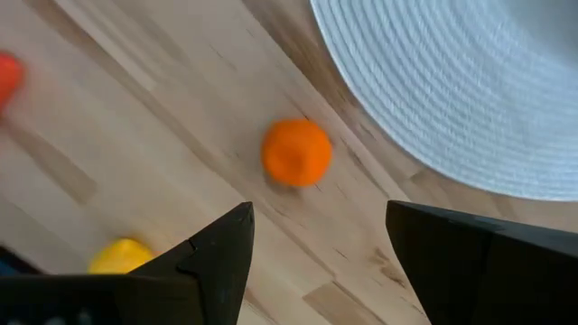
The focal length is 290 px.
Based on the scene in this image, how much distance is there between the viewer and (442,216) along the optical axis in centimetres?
8.1

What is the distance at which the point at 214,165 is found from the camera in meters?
0.221

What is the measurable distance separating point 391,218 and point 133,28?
0.635ft

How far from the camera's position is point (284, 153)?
0.598 ft

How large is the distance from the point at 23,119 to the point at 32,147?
0.075 ft

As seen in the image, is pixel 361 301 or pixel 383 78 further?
pixel 361 301

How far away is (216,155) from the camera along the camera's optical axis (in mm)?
218

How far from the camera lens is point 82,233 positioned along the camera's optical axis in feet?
0.856

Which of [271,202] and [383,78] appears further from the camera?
[271,202]

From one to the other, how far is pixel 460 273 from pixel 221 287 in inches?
2.21

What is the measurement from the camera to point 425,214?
0.085 meters

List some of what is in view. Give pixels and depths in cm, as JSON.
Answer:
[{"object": "orange ball", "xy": [296, 153], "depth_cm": 17.9}, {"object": "mat", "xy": [470, 81], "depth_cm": 18.0}]

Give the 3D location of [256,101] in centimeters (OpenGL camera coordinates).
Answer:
(-2.6, 4.2, -19.9)

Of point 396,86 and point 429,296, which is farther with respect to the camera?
point 396,86

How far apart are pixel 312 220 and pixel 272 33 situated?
5.46 inches

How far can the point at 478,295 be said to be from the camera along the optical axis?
62mm

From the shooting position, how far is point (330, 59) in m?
0.183

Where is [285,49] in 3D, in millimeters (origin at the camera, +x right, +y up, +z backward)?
(-6, 72, -183)
